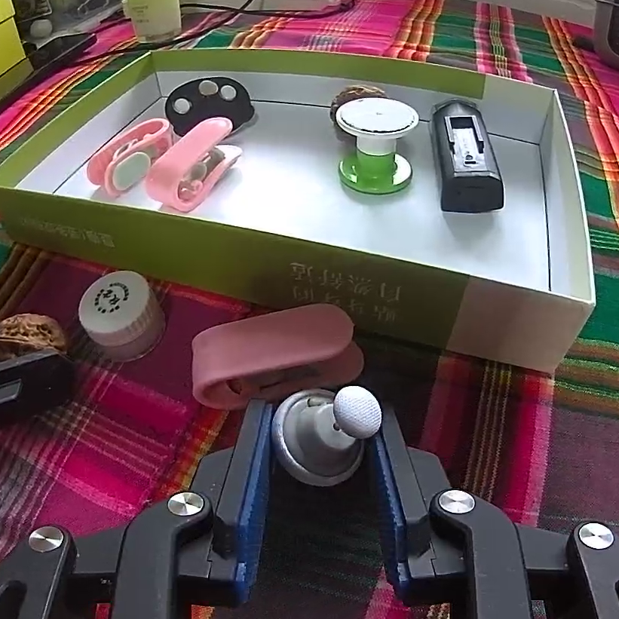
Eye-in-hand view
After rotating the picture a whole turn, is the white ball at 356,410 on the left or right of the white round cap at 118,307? Right
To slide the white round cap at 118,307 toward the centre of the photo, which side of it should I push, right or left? Left
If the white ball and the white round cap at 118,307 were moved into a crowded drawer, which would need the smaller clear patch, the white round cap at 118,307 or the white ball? The white ball
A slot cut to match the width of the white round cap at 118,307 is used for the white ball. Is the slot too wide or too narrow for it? Too wide
